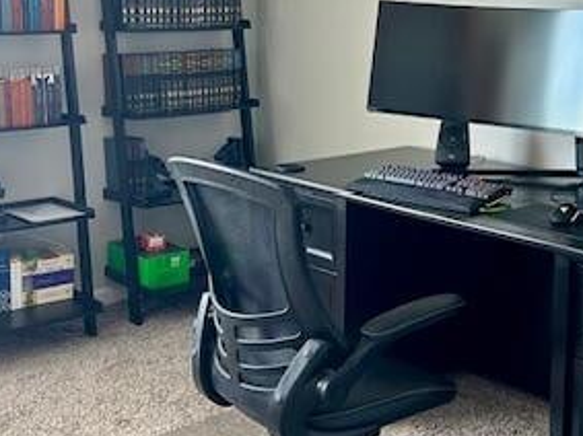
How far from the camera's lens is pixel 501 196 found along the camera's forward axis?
2.77m

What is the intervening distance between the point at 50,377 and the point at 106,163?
991 mm

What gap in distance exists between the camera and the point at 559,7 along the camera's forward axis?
319cm

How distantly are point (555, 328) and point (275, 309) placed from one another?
715 mm

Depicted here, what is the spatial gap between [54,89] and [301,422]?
197 cm

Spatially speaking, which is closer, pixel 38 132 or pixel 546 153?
pixel 546 153

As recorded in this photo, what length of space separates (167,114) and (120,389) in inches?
46.2

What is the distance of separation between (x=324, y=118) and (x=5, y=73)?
1.29 m

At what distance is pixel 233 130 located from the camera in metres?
4.48

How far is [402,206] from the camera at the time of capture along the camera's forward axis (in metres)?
2.80

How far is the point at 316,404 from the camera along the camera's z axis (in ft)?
7.09

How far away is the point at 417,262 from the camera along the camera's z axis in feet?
10.6

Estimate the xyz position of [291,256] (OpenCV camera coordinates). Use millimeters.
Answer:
(0, 75, 2071)

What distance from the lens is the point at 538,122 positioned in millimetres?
2917

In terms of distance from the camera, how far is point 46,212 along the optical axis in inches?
147

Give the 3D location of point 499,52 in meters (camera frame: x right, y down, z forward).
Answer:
(0.63, -0.50, 3.03)

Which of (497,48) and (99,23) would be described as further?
(99,23)

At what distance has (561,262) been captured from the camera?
7.80 feet

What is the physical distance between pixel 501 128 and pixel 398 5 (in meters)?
0.54

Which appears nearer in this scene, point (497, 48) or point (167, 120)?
point (497, 48)

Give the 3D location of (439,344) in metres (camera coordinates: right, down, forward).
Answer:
(0.50, 0.42, 3.46)
